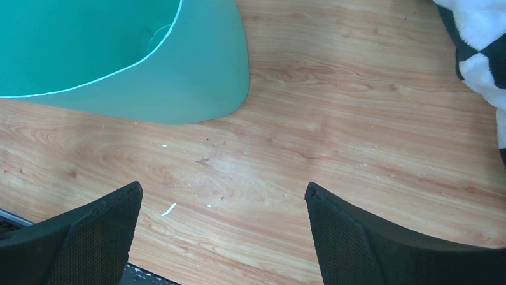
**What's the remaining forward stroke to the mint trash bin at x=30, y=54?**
Around 17.8 cm to go.

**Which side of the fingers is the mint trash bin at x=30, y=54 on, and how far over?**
That's 20.7 cm to the left.

